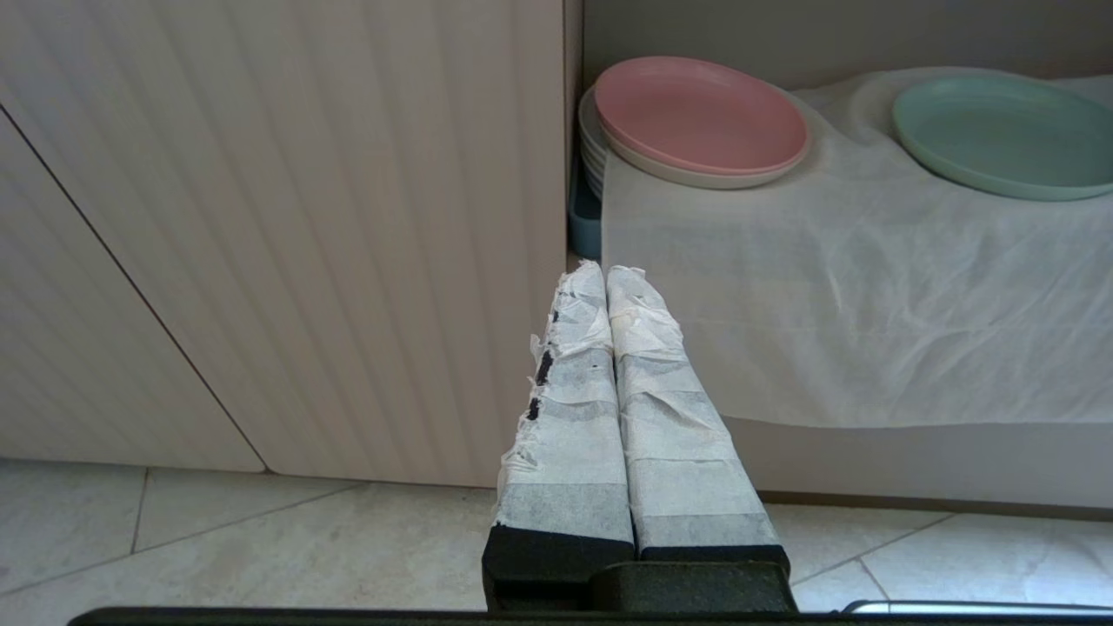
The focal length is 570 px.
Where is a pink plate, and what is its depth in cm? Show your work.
Pixel: (693, 114)
Opposite edges: (594, 93), (807, 140)
Span in the image = √((807 − 594)² + (140 − 93)²) = 218 px
True span ≈ 19.2 cm
Distance from the camera = focal length × true span ÷ span in the image = 570 × 19.2 ÷ 218 = 50.2 cm
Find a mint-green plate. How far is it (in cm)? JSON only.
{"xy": [1010, 136], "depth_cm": 51.9}
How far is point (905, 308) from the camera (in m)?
0.48
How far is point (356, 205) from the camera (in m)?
0.43
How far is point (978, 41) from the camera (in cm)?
64.8
